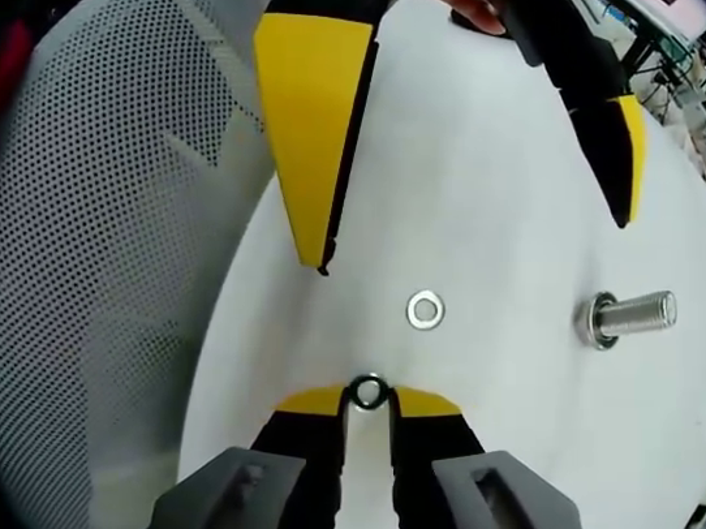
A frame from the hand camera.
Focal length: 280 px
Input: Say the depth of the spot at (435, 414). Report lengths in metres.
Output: 0.079 meters
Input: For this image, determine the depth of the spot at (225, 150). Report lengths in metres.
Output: 0.190 meters
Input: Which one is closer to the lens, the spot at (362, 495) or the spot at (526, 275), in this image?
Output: the spot at (362, 495)
